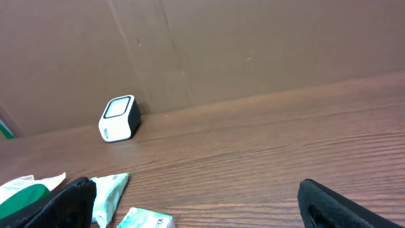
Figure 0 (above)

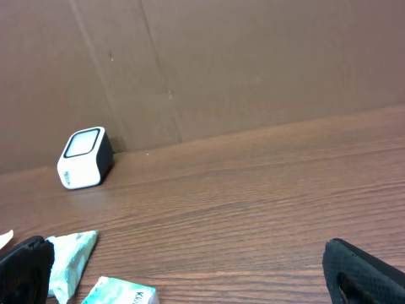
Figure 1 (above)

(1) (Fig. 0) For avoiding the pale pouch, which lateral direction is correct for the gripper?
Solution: right
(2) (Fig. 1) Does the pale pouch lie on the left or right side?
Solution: left
